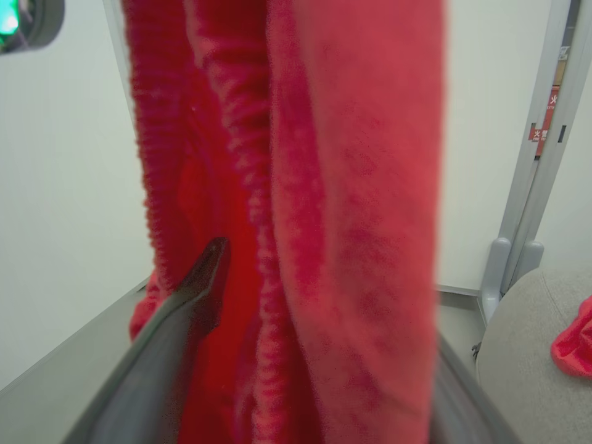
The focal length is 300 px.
The surface at column 591, row 93 lies at roughly 571 mm from the camera.
The surface at column 61, row 314 is at a depth of 656 mm.
From the viewpoint of this photo, the surface at column 544, row 246 is 702 mm away.
In this image, the depth of the surface at column 127, row 213 is roughly 799 mm.
The straight-line distance between the surface at column 110, row 323 and the surface at column 538, row 353 is 954 mm.
The straight-line distance between the surface at column 591, row 93 and the surface at column 544, row 246 is 326 mm.
Of the surface at column 538, row 353 and the surface at column 581, row 235, the one nearer the lens is the surface at column 538, row 353.
From the lens, the surface at column 110, row 323 is about 836 mm away.
